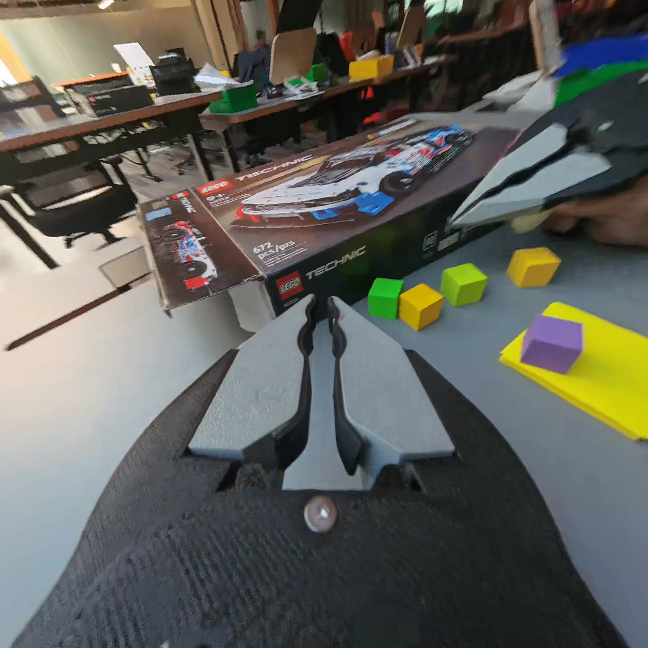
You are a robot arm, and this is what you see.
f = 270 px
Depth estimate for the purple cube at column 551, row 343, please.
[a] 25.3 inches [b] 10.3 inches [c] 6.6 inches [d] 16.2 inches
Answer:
c
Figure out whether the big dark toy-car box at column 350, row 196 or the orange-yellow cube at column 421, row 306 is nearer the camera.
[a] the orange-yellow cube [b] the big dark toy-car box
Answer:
a
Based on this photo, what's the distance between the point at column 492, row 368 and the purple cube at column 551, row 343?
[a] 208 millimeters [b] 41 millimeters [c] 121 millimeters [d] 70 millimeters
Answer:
b
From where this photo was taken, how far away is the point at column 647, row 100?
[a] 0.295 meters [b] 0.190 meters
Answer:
b
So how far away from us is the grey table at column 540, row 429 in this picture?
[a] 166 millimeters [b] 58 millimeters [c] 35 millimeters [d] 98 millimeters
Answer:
a
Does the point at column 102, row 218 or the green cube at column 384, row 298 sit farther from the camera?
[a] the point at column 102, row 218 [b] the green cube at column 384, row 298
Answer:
a
